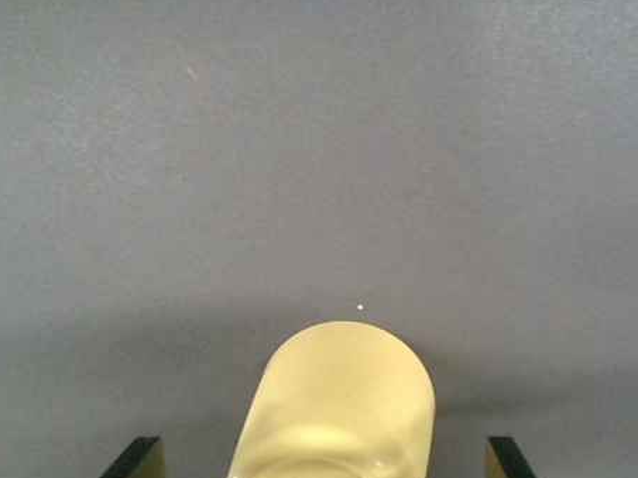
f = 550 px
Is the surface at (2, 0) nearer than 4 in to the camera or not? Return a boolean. False
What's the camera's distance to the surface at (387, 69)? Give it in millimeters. 214 mm
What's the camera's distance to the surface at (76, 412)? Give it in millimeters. 248 mm
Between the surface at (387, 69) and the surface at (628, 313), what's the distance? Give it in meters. 0.138 m
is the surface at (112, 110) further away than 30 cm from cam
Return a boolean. False
